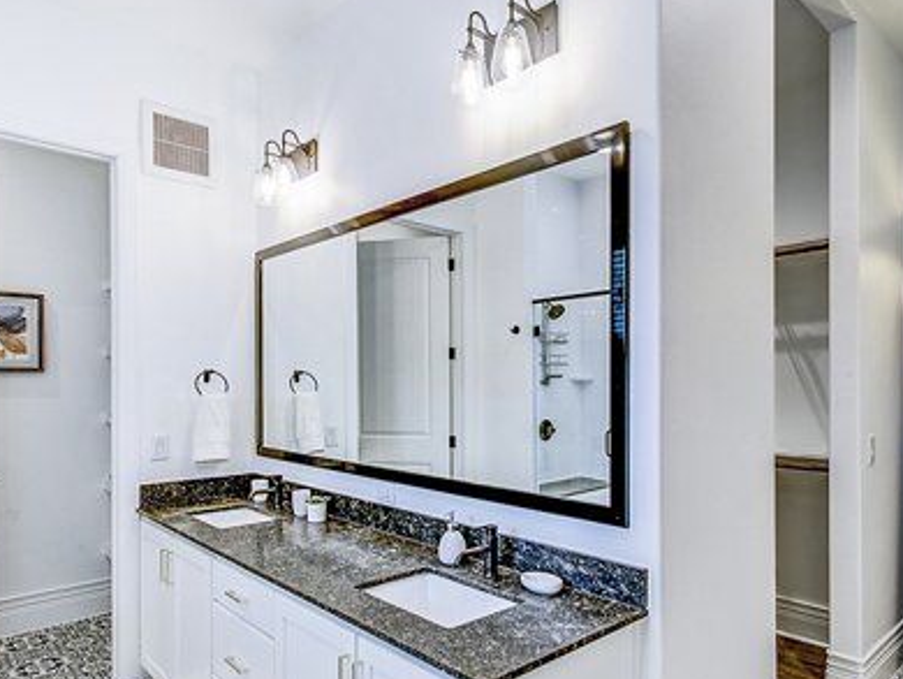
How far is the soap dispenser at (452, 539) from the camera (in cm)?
212.5
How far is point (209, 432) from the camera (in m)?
3.189
